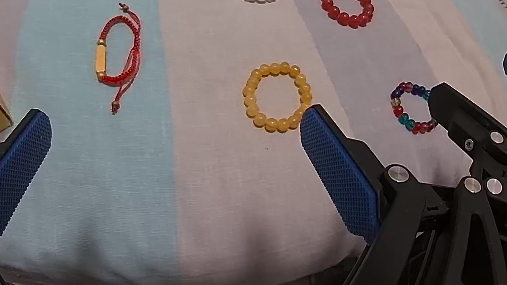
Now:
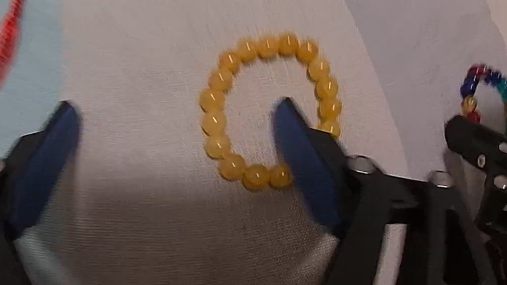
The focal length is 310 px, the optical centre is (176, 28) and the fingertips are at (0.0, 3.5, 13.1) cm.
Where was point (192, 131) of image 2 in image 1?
[239, 104]
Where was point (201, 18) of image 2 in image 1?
[240, 54]
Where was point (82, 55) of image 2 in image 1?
[179, 70]
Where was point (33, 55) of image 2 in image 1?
[148, 68]
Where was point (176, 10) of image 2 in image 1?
[227, 50]
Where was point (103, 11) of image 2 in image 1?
[188, 48]
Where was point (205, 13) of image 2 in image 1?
[243, 52]
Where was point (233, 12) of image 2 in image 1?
[257, 52]
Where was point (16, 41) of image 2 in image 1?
[138, 61]
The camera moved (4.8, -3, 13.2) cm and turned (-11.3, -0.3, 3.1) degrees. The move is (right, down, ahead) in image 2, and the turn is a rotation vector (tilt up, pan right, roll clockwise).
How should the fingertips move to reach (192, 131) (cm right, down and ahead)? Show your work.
Same point in image 1: (239, 104)
Lens distortion: small
Without the rotation = (239, 104) rotated by (11.3, 0.3, -3.1) degrees = (241, 38)
Parallax in y = 38 − 131 = -93 px
Pixels from centre = 38 − 28 = 10 px
Depth = (focal length × move down − pixels from centre × move ahead) / parallax = (310 × (-3) − 10 × 13.2) / (-93) = (-930 − 132) / (-93) = -1062 / (-93) = 11.4 cm
Right of the camera = (x − centre x) × depth / focal length = (192 − 176) × 11.4 / 310 = 0.6 cm
Down from the camera = (y − centre y) × depth / focal length = (131 − 28) × 11.4 / 310 = 3.8 cm
Offset = (right, down, depth) − fingertips = (0.6, 3.8, 11.4) − (0.0, 3.5, 13.1) = (0.6, 0.3, -1.7) cm
Between the fingers? yes
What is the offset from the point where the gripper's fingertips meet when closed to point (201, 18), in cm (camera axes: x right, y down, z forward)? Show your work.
Same point in image 1: (240, 54)
Lens distortion: small
Without the rotation = (240, 54) rotated by (11.3, 0.3, -3.1) degrees = (242, -11)
Parallax in x = 242 − 201 = 41 px
Pixels from centre = 242 − 176 = 66 px
Depth = (focal length × move right − pixels from centre × move ahead) / parallax = (310 × 4.8 − 66 × 13.2) / 41 = (1488 − 871.2) / 41 = 616.8 / 41 = 15.0 cm
Right of the camera = (x − centre x) × depth / focal length = (201 − 176) × 15.0 / 310 = 1.2 cm
Down from the camera = (y − centre y) × depth / focal length = (18 − 28) × 15.0 / 310 = -0.5 cm
Offset = (right, down, depth) − fingertips = (1.2, -0.5, 15.0) − (0.0, 3.5, 13.1) = (1.2, -4.0, 1.9) cm
Between the fingers? no
